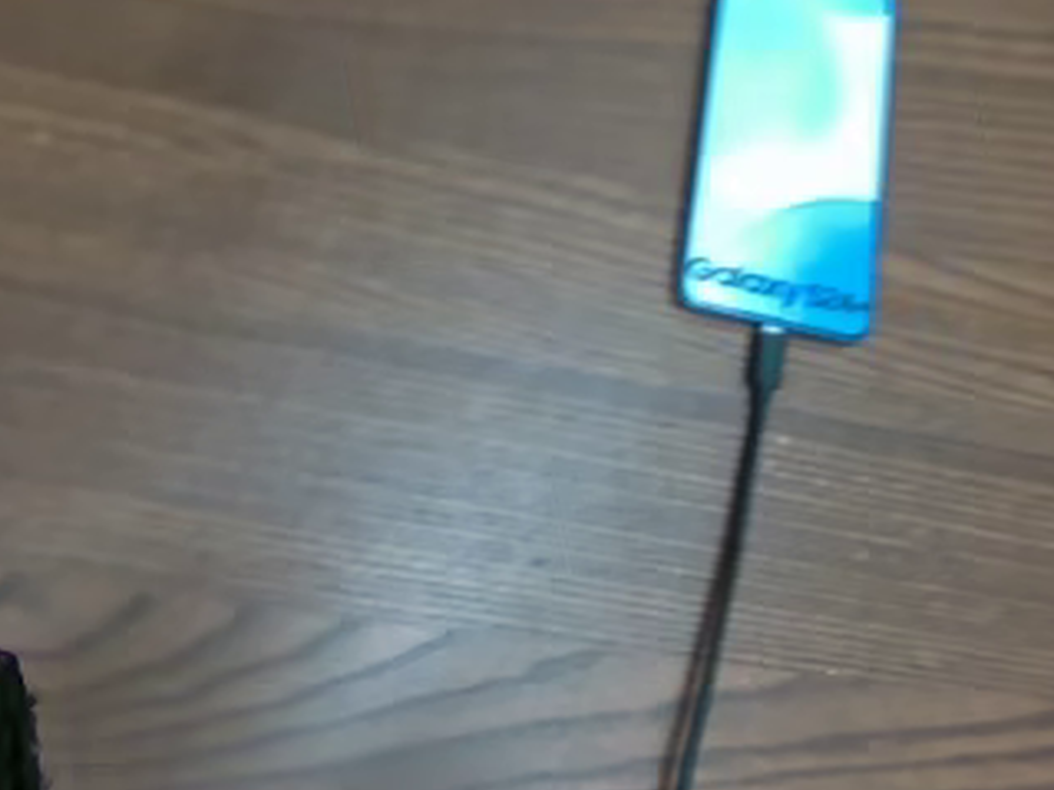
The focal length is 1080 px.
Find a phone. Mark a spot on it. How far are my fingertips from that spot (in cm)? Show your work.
Where the fingertips would meet: pixel (544, 709), depth ≈ 9.5 cm
Phone: pixel (784, 229), depth ≈ 39.9 cm
Ahead = object depth - fingertip depth = 39.9 - 9.5 = 30.4 cm
Right of the fingertips ≈ 8.6 cm
Down from the fingertips ≈ -7.0 cm
Distance = √(ahead² + right² + down²) = √(30.4² + 8.6² + (-7.0)²) = 32.4 cm
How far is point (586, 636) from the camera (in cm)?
35.1
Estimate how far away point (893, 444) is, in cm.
39.5
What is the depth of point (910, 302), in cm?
41.3
